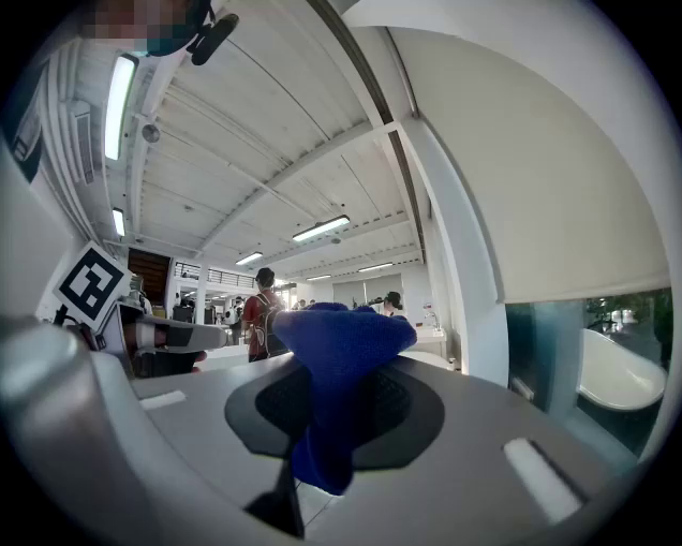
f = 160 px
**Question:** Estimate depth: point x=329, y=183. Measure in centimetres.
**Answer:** 211 cm

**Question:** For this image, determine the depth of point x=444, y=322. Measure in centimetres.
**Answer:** 206 cm

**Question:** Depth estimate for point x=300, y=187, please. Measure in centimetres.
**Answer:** 211 cm

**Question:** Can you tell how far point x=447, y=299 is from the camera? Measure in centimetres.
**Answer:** 209 cm

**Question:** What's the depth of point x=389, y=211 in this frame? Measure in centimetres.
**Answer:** 287 cm

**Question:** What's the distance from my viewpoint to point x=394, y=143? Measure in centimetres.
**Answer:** 139 cm

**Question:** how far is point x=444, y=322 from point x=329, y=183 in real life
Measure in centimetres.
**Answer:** 258 cm

